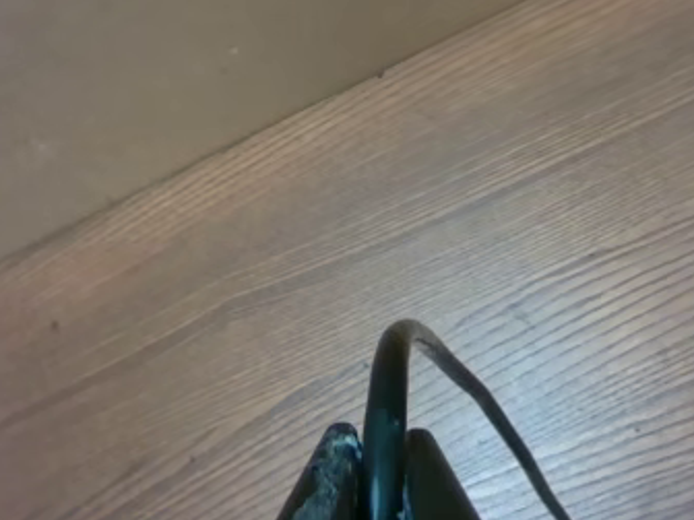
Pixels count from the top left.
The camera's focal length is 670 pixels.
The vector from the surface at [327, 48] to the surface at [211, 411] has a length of 34 cm.
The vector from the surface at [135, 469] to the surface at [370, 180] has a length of 33 cm.
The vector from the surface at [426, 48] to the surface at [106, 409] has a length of 45 cm.
